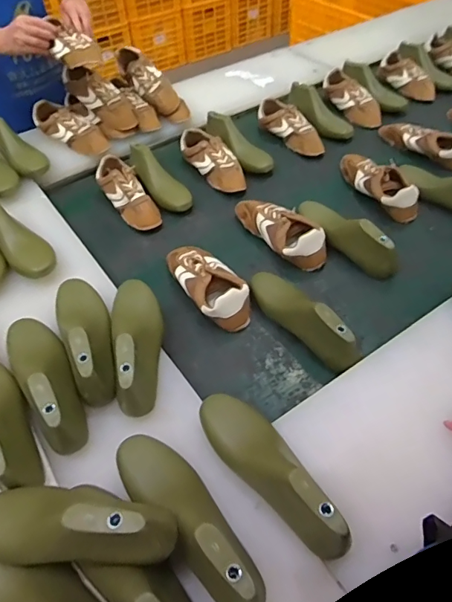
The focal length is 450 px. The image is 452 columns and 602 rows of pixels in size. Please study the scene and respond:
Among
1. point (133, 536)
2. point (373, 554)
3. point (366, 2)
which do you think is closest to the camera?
point (133, 536)

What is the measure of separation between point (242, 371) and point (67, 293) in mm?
335

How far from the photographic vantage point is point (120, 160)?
1.135 meters

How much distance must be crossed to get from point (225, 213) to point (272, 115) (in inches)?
15.80

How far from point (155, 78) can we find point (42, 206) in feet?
1.647

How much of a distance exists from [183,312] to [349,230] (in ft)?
1.226

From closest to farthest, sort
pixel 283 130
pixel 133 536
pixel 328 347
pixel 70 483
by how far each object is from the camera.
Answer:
pixel 133 536 < pixel 70 483 < pixel 328 347 < pixel 283 130

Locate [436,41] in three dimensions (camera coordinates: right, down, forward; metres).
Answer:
(0.738, -0.910, 1.577)

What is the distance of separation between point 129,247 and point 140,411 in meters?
0.457

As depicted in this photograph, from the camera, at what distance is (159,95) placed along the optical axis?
1.228 meters

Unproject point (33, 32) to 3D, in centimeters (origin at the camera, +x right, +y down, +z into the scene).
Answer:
(-44.3, -61.8, 103.2)

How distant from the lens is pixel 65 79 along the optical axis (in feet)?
3.903

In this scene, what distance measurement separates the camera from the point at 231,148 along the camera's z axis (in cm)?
116.8

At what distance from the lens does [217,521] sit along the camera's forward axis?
56.3 centimetres

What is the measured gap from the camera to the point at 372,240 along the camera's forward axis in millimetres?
883

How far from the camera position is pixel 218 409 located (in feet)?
2.132

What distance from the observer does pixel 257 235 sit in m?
0.990

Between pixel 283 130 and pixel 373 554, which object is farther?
pixel 283 130

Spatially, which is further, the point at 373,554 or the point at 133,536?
the point at 373,554

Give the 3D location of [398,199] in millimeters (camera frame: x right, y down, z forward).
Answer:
(384, -226, 998)

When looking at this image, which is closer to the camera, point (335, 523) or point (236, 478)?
point (335, 523)

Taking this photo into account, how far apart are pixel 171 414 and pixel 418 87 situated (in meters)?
1.309

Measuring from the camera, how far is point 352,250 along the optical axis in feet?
3.031
